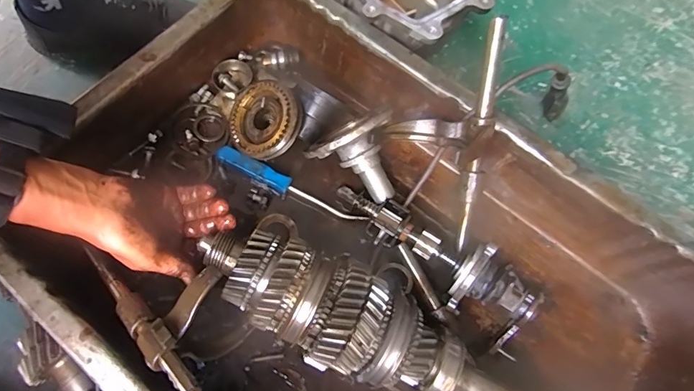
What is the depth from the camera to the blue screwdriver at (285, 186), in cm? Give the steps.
Opposite edges: (218, 148), (357, 220)
Real span across the view ~ 18.5 cm
Span in pixels = sqrt((357 - 218)**2 + (220 - 148)**2) = 157 px
Focal length ~ 420 px
Depth = focal length * real span / span in pixels = 420 * 18.5 / 157 = 49.5 cm
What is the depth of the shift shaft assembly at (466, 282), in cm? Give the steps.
Opposite edges: (340, 186), (515, 360)
Real span across the view ~ 27.4 cm
Span in pixels = sqrt((515 - 340)**2 + (360 - 186)**2) = 247 px
Depth = focal length * real span / span in pixels = 420 * 27.4 / 247 = 46.6 cm
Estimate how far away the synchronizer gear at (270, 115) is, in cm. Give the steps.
Opposite edges: (265, 79), (265, 160)
Real span across the view ~ 9.8 cm
Span in pixels = 160 - 79 = 81 px
Depth = focal length * real span / span in pixels = 420 * 9.8 / 81 = 50.8 cm
